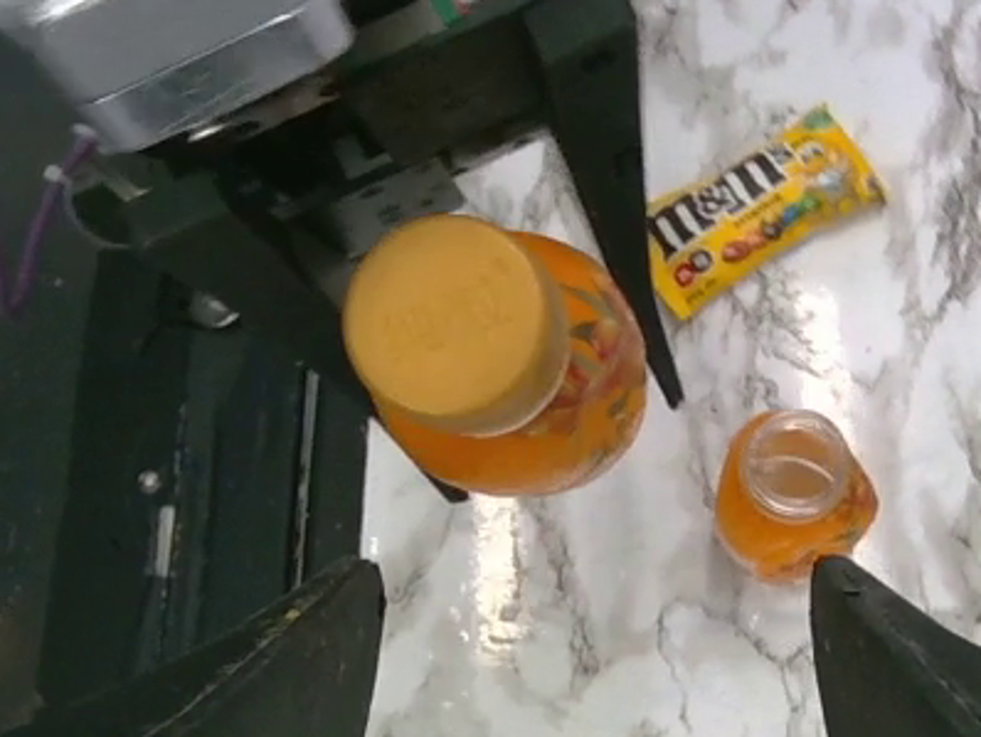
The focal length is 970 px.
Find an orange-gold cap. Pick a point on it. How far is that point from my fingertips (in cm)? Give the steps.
Where the fingertips would meet: pixel (593, 582), depth ≈ 14.9 cm
Orange-gold cap: pixel (454, 319), depth ≈ 17.4 cm
Forward = object depth − fingertip depth = 17.4 − 14.9 = 2.5 cm
Right of the fingertips ≈ -2.6 cm
Down from the fingertips ≈ -4.4 cm
Total distance = √(forward² + right² + down²) = √(2.5² + (-2.6)² + (-4.4)²) = 5.7 cm
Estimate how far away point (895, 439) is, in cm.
45.8
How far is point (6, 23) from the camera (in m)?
0.132
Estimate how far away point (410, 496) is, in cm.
47.9
